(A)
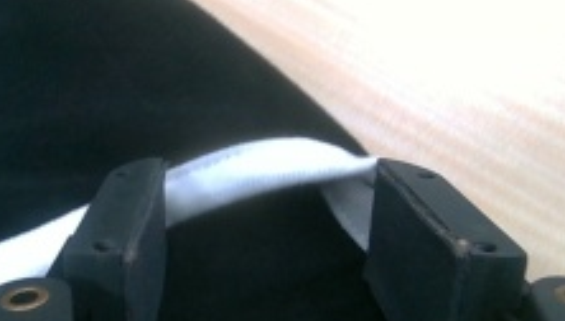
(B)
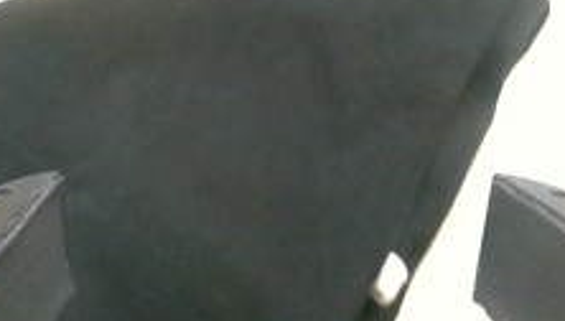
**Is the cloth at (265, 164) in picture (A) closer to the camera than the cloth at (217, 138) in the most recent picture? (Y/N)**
Y

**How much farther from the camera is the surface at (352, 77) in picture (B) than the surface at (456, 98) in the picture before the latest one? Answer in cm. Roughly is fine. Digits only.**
4

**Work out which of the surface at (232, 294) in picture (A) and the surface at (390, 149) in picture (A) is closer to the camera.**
surface at (232, 294) in picture (A)

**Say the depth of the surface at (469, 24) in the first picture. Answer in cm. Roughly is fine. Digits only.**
16

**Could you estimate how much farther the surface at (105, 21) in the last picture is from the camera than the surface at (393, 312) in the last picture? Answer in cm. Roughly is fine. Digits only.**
4

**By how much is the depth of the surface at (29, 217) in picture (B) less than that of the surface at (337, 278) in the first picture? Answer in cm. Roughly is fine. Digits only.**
3

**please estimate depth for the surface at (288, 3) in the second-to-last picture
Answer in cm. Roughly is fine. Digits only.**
15

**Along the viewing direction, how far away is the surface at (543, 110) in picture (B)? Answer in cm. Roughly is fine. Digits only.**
19

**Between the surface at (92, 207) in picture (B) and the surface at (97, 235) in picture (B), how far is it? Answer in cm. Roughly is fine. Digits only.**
1

